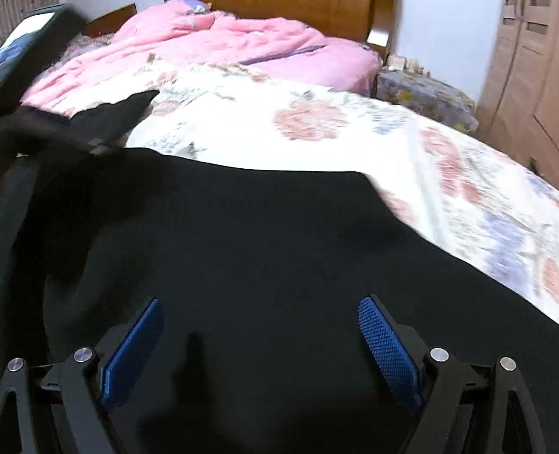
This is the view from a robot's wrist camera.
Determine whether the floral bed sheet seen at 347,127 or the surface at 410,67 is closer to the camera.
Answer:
Closer: the floral bed sheet seen at 347,127
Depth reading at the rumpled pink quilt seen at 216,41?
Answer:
Maybe 86.2 cm.
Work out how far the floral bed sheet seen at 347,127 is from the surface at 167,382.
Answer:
Somewhere around 29.7 cm.
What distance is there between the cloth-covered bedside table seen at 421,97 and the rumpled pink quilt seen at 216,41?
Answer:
~95.4 cm
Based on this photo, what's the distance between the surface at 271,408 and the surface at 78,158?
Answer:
About 19.6 cm.
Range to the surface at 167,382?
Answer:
Estimated at 11.0 cm.
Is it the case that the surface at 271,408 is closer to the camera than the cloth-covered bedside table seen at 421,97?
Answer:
yep
